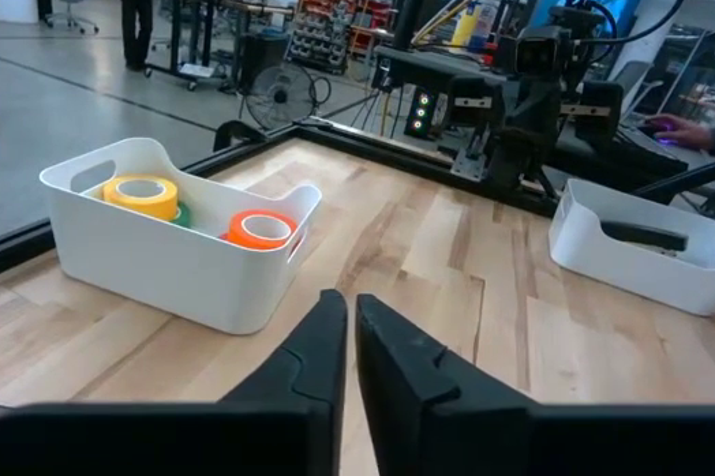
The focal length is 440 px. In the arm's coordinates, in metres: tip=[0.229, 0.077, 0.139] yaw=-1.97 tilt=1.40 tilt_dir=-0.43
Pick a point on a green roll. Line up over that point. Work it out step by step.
Green roll: pixel (184, 214)
Where the gripper would land: below the image
Offset right in the image ≈ -0.108 m
Offset up in the image ≈ 0.292 m
Image right, in the arm's axes = (cos(yaw), sin(yaw)) = (cos(-1.97), sin(-1.97)) = (-0.389, -0.921)
Image up, in the arm's axes = (-sin(yaw), cos(yaw)) = (0.921, -0.389)
Move = offset right · image right + offset up · image up = -0.108 · (-0.389, -0.921) + 0.292 · (0.921, -0.389) = (0.311, -0.014) m
New position = tip + move = (0.229, 0.077) + (0.311, -0.014) = (0.540, 0.063) m
Length of the move = √(0.311² + (-0.014)²) = 0.311 m
Lined up already (within 0.02 m)? 0.311 ≥ 0.02, so no
